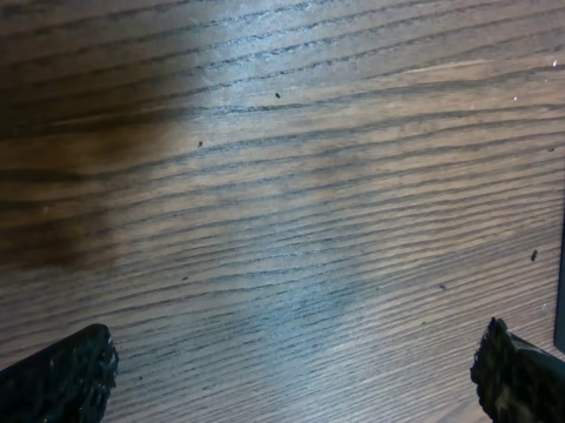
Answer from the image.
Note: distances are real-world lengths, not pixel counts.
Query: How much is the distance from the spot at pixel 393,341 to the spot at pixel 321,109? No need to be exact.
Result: 10 cm.
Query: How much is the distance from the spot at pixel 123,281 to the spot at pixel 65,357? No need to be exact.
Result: 4 cm.
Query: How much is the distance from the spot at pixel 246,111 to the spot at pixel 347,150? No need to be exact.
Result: 3 cm.
